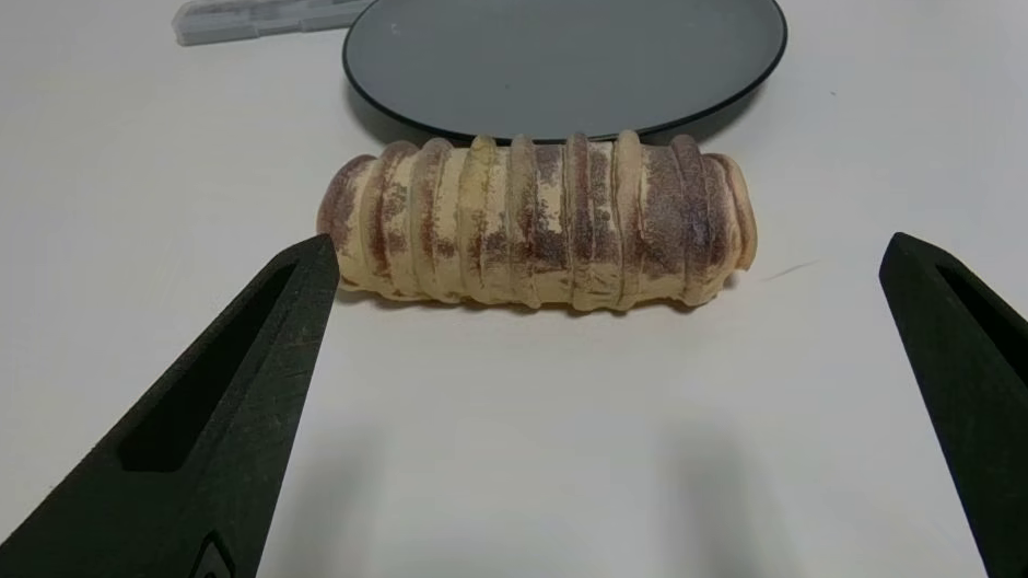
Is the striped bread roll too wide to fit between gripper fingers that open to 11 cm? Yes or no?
no
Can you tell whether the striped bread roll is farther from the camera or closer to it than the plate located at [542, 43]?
closer
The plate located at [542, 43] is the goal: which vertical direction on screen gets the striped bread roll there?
up
